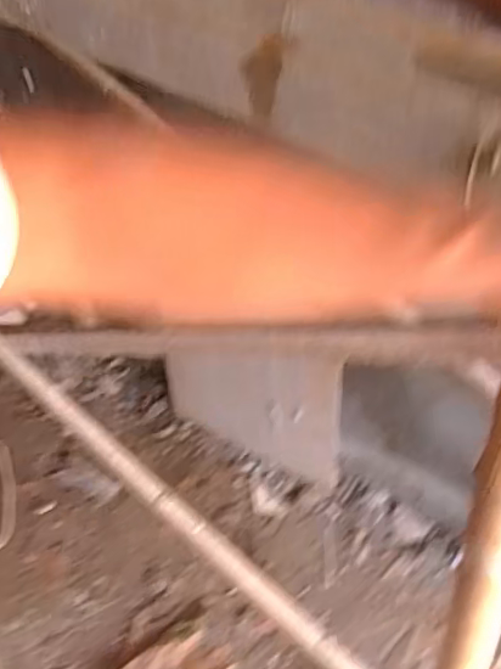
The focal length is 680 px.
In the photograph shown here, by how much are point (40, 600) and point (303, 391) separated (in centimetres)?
85.1

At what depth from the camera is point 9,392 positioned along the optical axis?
2117 millimetres

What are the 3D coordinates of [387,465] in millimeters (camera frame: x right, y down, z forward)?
(369, 354, 1769)

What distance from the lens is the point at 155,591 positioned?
169.0cm

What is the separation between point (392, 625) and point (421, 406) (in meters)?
0.549

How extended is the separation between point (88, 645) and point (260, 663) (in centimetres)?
42.1

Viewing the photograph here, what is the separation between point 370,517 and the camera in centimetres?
176.4

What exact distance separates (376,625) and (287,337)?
1.207m

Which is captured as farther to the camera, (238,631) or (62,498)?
(62,498)

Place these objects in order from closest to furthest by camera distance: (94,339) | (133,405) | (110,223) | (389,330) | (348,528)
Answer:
(110,223) < (389,330) < (94,339) < (348,528) < (133,405)

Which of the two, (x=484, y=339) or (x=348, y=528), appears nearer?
(x=484, y=339)

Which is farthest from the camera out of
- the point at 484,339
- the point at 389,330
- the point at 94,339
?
the point at 94,339

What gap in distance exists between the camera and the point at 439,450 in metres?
1.685

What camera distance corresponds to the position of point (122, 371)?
217.4cm

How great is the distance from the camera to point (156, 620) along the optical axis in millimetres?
1632

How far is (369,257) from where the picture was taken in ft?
0.991

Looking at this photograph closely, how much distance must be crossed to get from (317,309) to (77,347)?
642mm

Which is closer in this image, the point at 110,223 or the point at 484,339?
the point at 110,223

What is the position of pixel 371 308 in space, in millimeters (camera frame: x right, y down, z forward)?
(57, -12, 316)

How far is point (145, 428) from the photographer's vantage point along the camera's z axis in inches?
80.72

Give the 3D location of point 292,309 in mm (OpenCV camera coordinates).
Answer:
(20, -11, 314)

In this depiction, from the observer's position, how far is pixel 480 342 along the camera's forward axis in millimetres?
504

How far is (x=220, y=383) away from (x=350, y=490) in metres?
0.487
